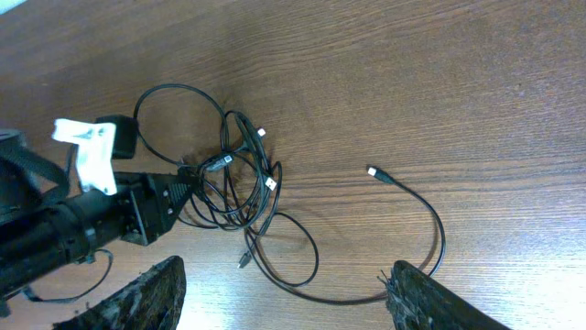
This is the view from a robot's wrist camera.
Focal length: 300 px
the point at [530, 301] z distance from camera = 0.275 meters.
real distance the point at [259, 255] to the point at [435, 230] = 0.207 meters.
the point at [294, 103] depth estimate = 0.358 meters.
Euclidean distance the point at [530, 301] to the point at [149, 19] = 0.578 meters.
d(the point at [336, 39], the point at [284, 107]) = 0.098 meters.
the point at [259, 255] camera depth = 0.377 meters.
